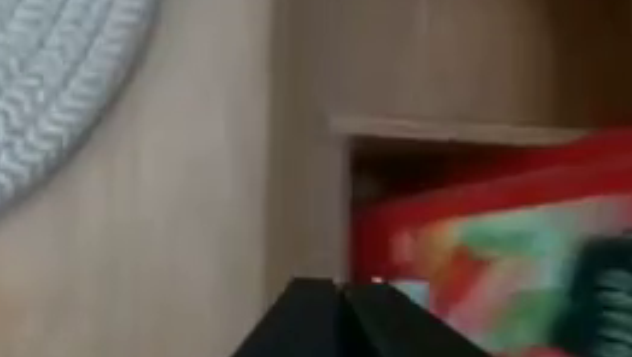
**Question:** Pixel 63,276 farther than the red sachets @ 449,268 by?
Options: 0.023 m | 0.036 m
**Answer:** 0.036 m

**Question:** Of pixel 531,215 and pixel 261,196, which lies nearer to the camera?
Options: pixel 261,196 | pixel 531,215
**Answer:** pixel 531,215

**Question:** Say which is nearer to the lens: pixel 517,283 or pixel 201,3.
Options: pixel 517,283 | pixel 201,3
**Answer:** pixel 517,283

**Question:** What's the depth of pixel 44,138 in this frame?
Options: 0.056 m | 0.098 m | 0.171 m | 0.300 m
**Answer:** 0.171 m

